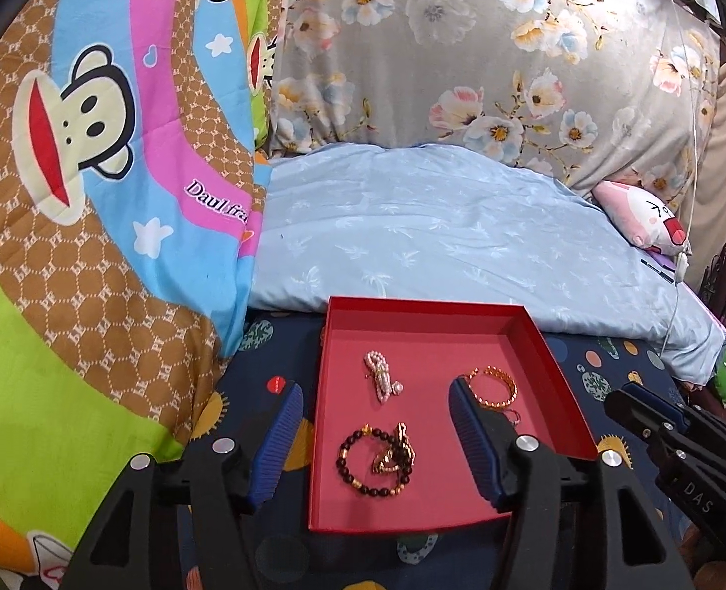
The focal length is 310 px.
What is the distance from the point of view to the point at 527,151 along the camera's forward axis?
0.924 m

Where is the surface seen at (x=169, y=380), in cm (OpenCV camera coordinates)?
(-18.0, 7.7, 23.4)

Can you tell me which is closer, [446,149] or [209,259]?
[209,259]

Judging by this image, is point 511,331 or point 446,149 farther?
point 446,149

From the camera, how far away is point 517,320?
35.4 centimetres

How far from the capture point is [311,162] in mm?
798

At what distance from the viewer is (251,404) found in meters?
0.269

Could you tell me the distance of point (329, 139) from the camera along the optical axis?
99.1 centimetres

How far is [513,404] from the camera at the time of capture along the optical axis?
284 millimetres

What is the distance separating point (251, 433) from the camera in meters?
0.079

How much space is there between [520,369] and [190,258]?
0.418m

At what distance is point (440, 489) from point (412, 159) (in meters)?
0.941

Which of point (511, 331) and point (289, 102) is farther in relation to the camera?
point (289, 102)

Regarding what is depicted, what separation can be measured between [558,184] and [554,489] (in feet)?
4.061

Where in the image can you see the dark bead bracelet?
(374, 462)

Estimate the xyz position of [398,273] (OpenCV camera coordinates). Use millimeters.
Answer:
(47, -29, 405)

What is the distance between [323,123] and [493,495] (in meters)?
1.109

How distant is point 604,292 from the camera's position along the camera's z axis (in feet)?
1.433
